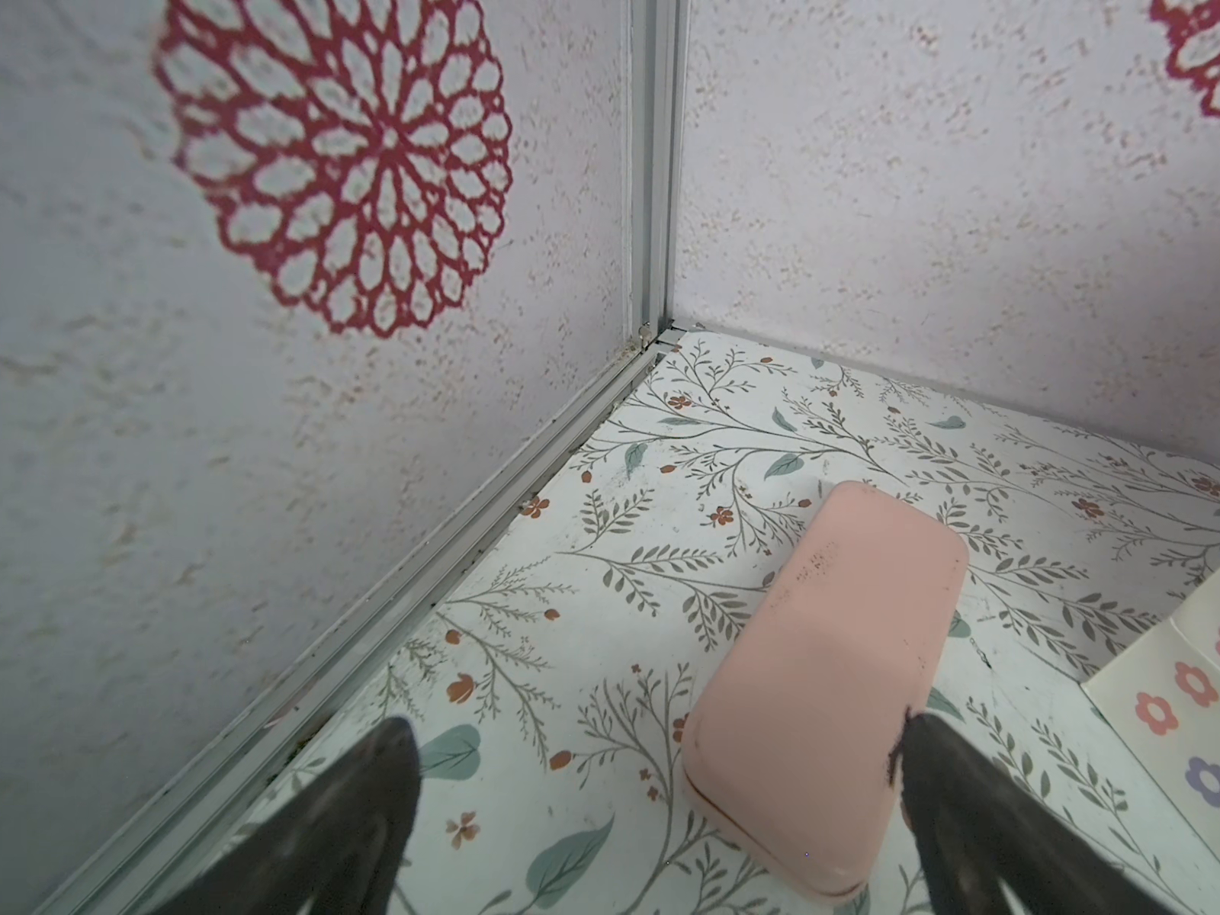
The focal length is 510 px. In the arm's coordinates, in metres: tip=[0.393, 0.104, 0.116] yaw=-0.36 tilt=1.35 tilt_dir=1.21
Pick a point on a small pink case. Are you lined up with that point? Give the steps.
Small pink case: pixel (794, 726)
Going straight down, the gripper lands at: (658, 912)
Offset right in the image ≈ 0.047 m
Offset up in the image ≈ 0.041 m
Image right, in the arm's axes = (cos(yaw), sin(yaw)) = (cos(-0.36), sin(-0.36)) = (0.936, -0.352)
Image up, in the arm's axes = (-sin(yaw), cos(yaw)) = (0.352, 0.936)
Move = offset right · image right + offset up · image up = 0.047 · (0.936, -0.352) + 0.041 · (0.352, 0.936) = (0.058, 0.022) m
New position = tip + move = (0.393, 0.104) + (0.058, 0.022) = (0.451, 0.126) m
Length of the move = √(0.058² + 0.022²) = 0.062 m
Lined up (within 0.02 m)? 0.062 ≥ 0.02, so no
